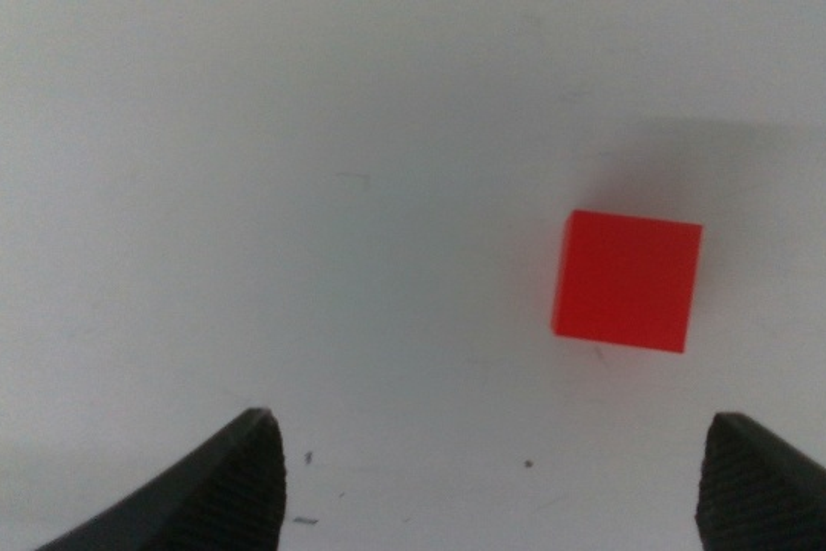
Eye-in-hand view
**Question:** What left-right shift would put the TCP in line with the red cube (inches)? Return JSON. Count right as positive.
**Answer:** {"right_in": 2.4}

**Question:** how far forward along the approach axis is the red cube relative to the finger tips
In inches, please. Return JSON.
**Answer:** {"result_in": 5.9}

